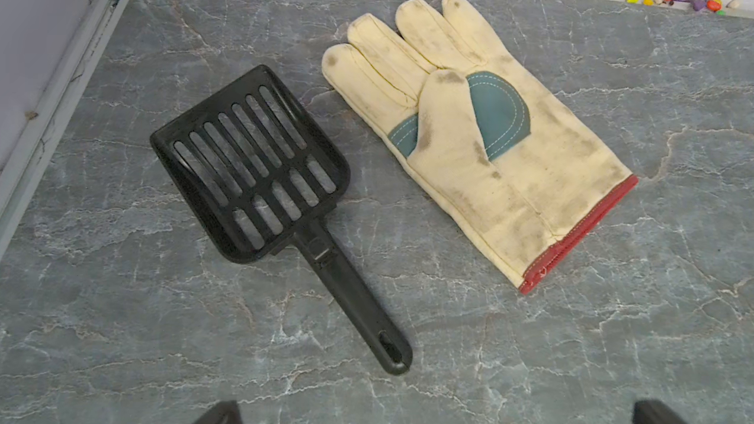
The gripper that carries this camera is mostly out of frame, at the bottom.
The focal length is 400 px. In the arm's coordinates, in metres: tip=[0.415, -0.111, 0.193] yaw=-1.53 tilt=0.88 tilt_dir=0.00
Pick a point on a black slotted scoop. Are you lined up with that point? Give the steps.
Black slotted scoop: at (258, 169)
Where the gripper would land if it went straight down: (417, 395)
Error right in the image ≈ -0.124 m
Error up in the image ≈ 0.147 m
Image right, in the arm's axes = (cos(yaw), sin(yaw)) = (cos(-1.53), sin(-1.53)) = (0.041, -0.999)
Image up, in the arm's axes = (-sin(yaw), cos(yaw)) = (0.999, 0.041)
Move = error right · image right + error up · image up = -0.124 · (0.041, -0.999) + 0.147 · (0.999, 0.041) = (0.142, 0.130) m
New position = tip + move = (0.415, -0.111) + (0.142, 0.130) = (0.557, 0.019) m
Distance to move = √(0.142² + 0.130²) = 0.193 m
Lined up (within 0.02 m)? 0.193 ≥ 0.02, so no
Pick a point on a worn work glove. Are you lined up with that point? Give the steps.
Worn work glove: at (527, 179)
Where the gripper would land if it went straight down: (417, 395)
Error right in the image ≈ 0.083 m
Error up in the image ≈ 0.140 m
Image right, in the arm's axes = (cos(yaw), sin(yaw)) = (cos(-1.53), sin(-1.53)) = (0.041, -0.999)
Image up, in the arm's axes = (-sin(yaw), cos(yaw)) = (0.999, 0.041)
Move = error right · image right + error up · image up = 0.083 · (0.041, -0.999) + 0.140 · (0.999, 0.041) = (0.143, -0.077) m
New position = tip + move = (0.415, -0.111) + (0.143, -0.077) = (0.558, -0.188) m
Distance to move = √(0.143² + (-0.077)²) = 0.162 m
Lined up (within 0.02 m)? 0.162 ≥ 0.02, so no
